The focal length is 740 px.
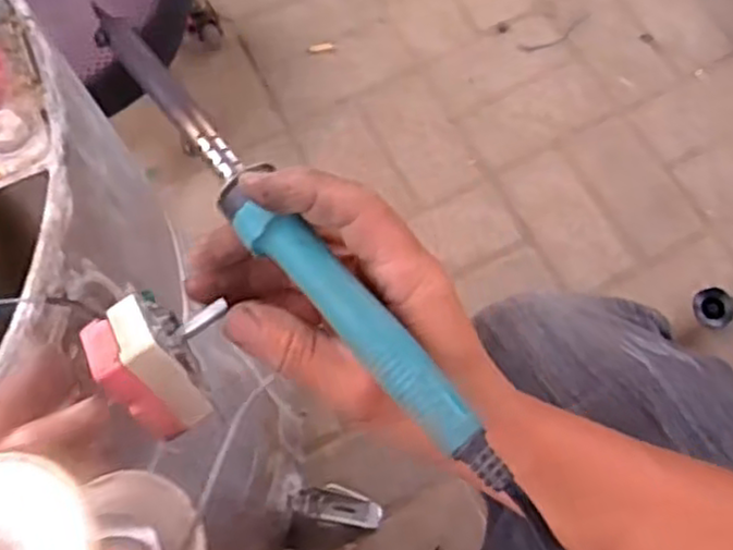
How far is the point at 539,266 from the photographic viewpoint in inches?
34.06

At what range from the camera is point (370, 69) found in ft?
3.26

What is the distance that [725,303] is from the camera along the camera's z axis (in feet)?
2.61

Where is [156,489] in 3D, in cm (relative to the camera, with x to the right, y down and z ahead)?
(-5.9, 6.2, 22.9)

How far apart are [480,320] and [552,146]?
42.9 cm

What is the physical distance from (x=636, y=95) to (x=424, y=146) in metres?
0.29

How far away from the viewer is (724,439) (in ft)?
1.51

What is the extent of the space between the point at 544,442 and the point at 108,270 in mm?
202

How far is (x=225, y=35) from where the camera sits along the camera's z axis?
1.04m

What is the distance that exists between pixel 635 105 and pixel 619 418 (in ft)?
1.89

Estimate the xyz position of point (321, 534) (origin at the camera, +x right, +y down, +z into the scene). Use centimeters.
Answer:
(-4.0, 26.6, 78.8)

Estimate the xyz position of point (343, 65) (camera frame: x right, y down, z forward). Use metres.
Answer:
(-0.024, -0.284, 1.005)

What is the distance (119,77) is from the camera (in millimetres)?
781

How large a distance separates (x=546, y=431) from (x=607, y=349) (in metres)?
0.22

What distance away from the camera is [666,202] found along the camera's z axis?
866 mm

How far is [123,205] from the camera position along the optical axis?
0.36 m

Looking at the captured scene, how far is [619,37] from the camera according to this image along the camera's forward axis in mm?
958
